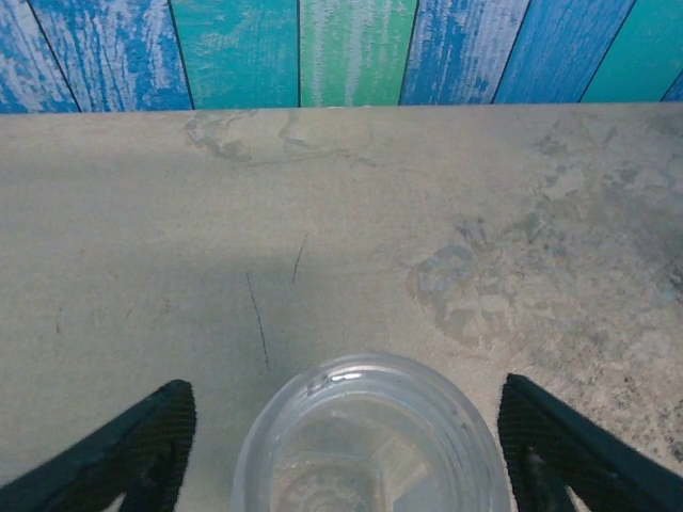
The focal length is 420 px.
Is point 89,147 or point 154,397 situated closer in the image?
point 154,397

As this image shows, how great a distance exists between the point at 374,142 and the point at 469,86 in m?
0.125

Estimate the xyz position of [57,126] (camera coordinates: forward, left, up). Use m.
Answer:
(0.328, 0.228, 0.104)

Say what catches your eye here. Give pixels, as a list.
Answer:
- short clear bottle (368, 443)

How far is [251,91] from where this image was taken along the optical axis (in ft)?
1.204

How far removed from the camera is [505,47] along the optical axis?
0.366m

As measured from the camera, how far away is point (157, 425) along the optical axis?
7.9 centimetres

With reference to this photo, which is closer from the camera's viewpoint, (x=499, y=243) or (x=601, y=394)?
(x=601, y=394)

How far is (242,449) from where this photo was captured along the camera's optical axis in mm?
190

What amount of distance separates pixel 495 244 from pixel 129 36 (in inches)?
12.44

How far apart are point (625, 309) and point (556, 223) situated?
0.075m

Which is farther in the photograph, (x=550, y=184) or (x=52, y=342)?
(x=550, y=184)

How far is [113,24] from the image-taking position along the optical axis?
309mm

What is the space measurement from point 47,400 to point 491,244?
0.906 ft

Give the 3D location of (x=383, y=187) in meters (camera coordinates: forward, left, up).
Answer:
(0.313, -0.030, 0.052)

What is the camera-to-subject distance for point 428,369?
22.3 cm

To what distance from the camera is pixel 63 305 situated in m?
0.238

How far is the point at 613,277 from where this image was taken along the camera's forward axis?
0.279 m
